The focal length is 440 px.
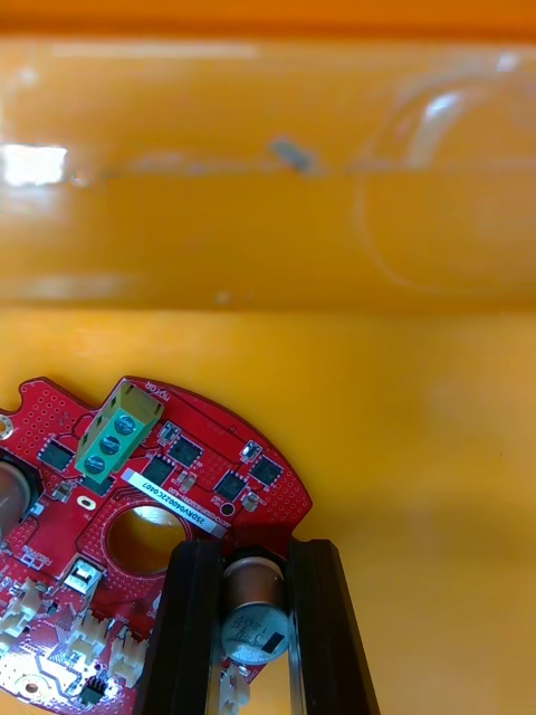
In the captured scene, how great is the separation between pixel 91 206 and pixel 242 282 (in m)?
0.04

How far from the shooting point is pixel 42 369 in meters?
0.10

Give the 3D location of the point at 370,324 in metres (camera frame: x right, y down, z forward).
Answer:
(0.026, -0.005, 0.100)

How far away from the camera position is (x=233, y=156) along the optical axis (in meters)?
0.09

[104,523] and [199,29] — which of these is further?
[104,523]

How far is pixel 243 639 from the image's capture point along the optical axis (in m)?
0.10

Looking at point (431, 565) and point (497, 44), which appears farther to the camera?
point (431, 565)

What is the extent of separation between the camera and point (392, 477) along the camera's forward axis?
111 millimetres

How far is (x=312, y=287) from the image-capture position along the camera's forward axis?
9.8 centimetres

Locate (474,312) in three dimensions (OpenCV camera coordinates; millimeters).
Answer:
(49, -8, 100)

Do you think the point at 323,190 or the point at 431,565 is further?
the point at 431,565

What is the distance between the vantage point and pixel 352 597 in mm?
123

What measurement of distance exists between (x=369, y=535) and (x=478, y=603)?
0.135 feet

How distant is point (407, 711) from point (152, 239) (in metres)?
0.16

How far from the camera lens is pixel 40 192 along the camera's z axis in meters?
0.09

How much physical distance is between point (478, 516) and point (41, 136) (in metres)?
0.14

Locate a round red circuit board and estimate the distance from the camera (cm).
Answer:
(168, 493), 10.6 cm

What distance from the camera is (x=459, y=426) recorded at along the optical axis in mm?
107
